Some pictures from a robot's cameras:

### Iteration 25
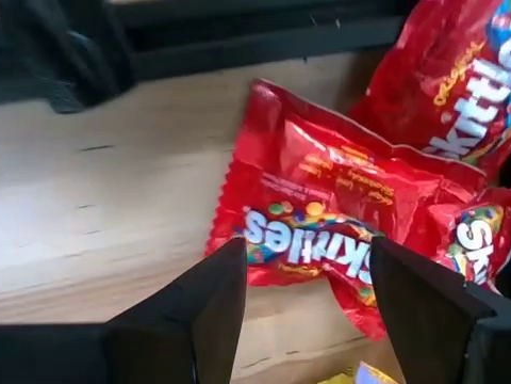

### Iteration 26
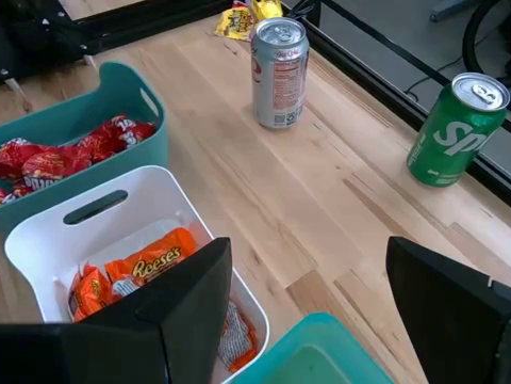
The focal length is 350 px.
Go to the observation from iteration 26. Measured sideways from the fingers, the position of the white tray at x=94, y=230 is 7.4 inches left.
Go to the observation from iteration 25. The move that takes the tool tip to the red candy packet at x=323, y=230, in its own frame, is 0.1 inches right, 0.1 inches up and 0.4 inches forward.
